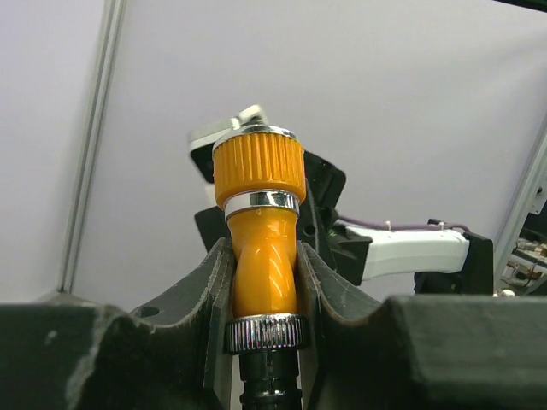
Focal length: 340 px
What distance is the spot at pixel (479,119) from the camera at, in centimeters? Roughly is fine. about 73 cm
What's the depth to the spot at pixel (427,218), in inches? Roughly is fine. about 30 in
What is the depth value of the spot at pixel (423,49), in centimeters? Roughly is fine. about 73 cm
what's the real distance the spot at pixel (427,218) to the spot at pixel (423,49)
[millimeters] about 374 mm
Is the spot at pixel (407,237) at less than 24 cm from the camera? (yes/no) no
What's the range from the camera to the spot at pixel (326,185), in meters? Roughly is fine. about 0.34 m
